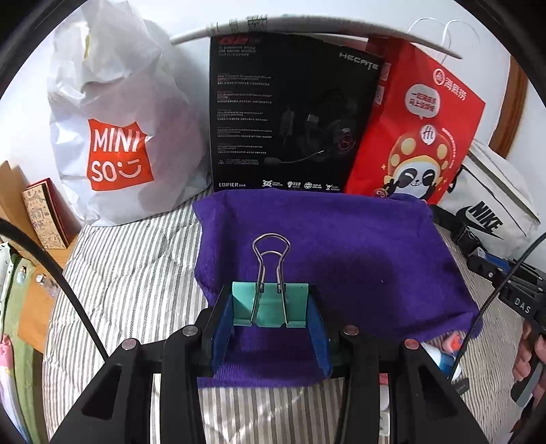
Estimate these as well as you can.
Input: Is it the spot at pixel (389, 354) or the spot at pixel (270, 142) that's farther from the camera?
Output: The spot at pixel (270, 142).
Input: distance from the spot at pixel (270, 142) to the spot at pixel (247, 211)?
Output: 4 in.
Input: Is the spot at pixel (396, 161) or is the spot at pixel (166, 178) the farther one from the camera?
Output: The spot at pixel (396, 161).
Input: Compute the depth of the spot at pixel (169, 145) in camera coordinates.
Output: 8 in.
